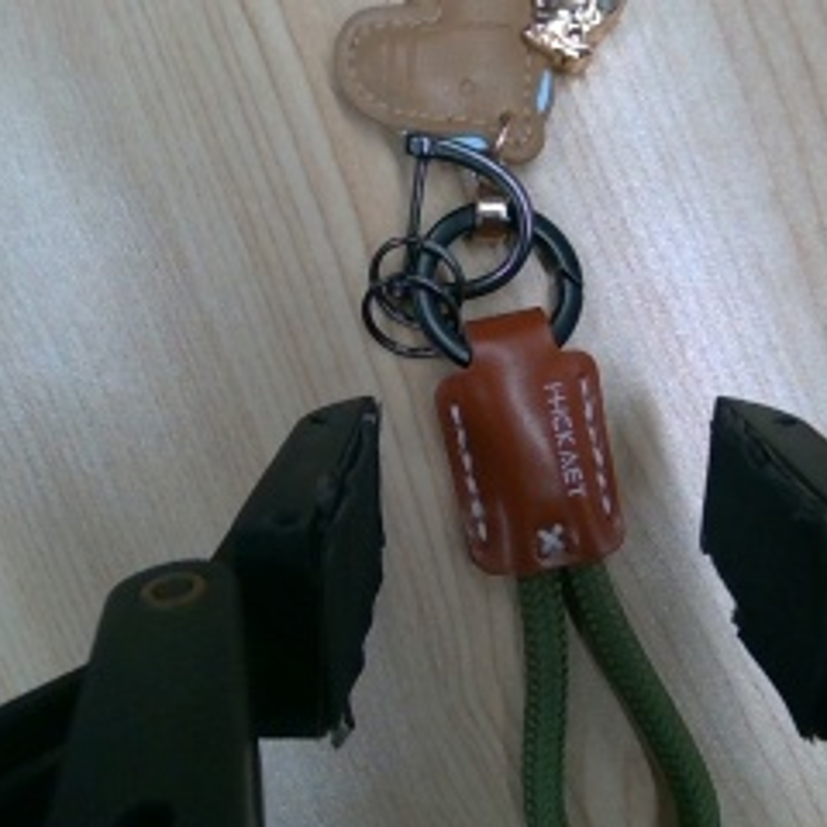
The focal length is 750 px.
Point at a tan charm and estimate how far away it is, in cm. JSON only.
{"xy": [453, 70], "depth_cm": 11.9}
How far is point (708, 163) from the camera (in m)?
0.12
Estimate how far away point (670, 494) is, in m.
0.13
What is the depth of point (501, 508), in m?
0.12
